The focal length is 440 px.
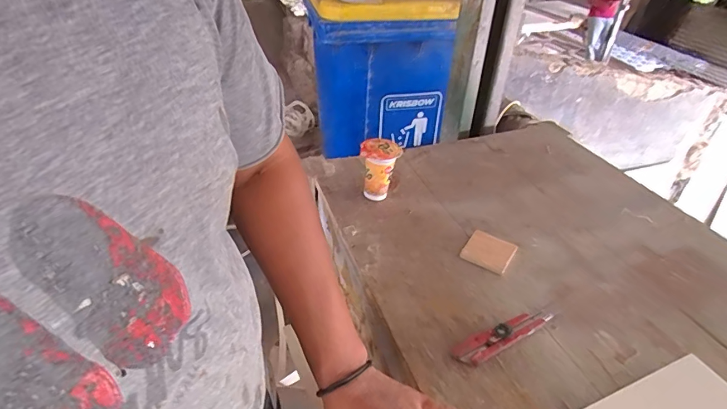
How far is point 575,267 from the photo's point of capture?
0.663 m

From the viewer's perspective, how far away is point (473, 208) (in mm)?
781

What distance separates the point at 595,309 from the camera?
1.961ft

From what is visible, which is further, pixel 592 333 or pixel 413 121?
pixel 413 121

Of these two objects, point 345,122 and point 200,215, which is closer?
point 200,215

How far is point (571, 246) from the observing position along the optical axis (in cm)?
70.4

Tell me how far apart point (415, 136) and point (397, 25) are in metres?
0.375

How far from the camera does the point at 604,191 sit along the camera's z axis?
2.722 ft

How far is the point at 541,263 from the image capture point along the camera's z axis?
663 millimetres

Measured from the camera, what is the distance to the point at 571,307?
600mm

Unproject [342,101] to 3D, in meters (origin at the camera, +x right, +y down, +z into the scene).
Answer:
(-0.064, -0.313, 1.329)

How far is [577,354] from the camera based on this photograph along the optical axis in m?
0.546

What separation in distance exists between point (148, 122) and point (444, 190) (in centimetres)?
66.3

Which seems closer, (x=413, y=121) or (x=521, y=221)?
(x=521, y=221)

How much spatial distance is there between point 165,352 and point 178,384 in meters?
0.022

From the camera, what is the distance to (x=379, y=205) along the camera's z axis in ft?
2.515

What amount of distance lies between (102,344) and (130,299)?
0.024m

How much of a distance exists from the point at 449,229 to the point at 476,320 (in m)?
0.191

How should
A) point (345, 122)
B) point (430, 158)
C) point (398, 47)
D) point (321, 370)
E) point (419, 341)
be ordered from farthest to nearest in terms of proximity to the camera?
point (345, 122)
point (398, 47)
point (430, 158)
point (419, 341)
point (321, 370)

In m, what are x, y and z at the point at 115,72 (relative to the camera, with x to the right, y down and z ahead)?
(-0.109, -0.058, 0.191)

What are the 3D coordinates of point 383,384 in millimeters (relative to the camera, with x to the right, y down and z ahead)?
(19, 170, 413)

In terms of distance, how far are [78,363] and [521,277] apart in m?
0.568

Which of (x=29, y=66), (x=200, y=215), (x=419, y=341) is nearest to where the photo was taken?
(x=29, y=66)
